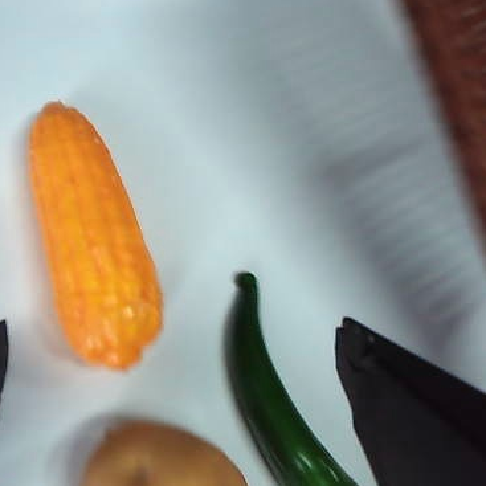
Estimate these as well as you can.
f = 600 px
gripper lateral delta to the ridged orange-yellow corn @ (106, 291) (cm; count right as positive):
-2.9
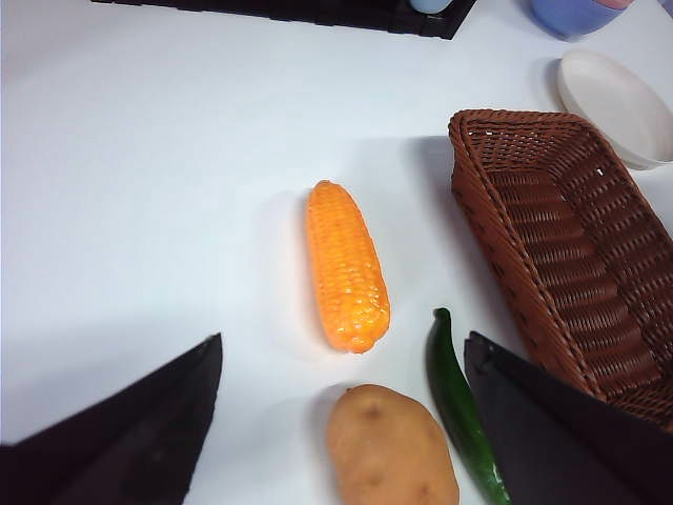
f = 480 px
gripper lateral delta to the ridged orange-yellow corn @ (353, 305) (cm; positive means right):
+0.6
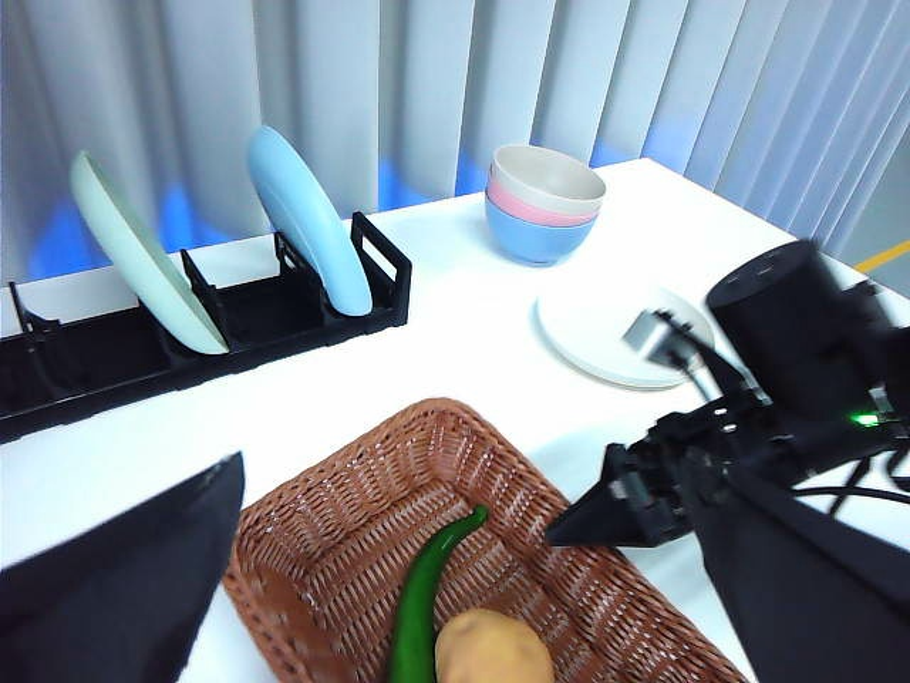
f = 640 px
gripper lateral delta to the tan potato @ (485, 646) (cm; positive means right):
+1.1
